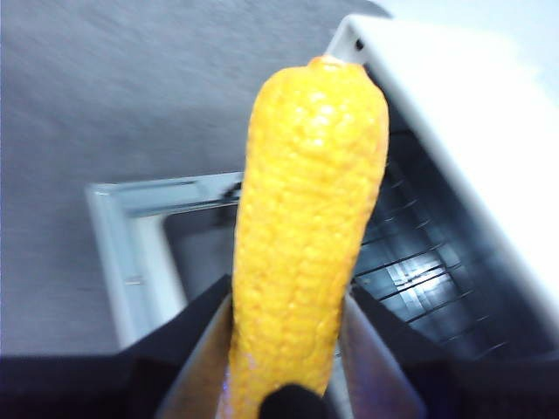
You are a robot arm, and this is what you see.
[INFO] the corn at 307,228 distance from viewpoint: 9.7 cm.
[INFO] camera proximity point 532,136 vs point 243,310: Point 243,310.
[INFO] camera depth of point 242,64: 54.6 cm.
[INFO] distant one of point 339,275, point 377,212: Point 377,212.
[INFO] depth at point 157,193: 32.5 cm.
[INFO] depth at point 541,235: 21.4 cm.
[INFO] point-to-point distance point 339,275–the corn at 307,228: 1.8 cm.
